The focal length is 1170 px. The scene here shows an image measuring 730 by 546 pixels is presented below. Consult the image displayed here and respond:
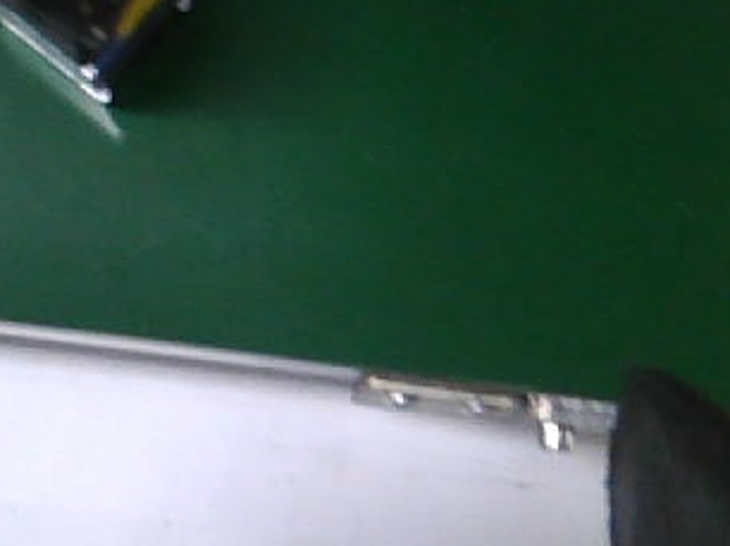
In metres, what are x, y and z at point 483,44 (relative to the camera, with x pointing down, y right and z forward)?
(-0.049, 0.025, 0.254)

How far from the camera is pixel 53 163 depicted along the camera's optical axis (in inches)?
9.63

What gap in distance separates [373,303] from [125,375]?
0.309ft

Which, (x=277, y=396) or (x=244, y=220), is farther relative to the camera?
(x=277, y=396)

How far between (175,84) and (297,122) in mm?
28

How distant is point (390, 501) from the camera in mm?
308

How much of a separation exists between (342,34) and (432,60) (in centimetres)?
2.0

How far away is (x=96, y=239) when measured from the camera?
0.24 meters

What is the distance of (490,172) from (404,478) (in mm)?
96

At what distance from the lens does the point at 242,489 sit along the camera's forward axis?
306mm

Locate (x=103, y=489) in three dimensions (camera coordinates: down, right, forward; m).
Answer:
(0.056, -0.067, 0.304)

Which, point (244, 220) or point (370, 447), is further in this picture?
point (370, 447)

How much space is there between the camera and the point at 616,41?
0.26 metres

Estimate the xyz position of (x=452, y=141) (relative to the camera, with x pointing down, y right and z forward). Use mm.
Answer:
(-28, 18, 250)

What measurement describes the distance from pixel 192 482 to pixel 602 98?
141 mm

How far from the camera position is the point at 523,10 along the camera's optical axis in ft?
0.84

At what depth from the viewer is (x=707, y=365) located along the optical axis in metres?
0.25

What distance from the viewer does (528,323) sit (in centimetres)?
24.5

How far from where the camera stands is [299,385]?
31.1cm

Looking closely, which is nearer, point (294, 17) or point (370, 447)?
point (294, 17)
